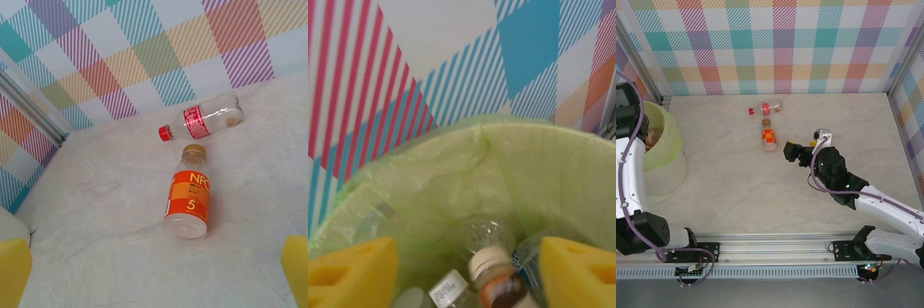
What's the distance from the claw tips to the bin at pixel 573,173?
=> 140 mm
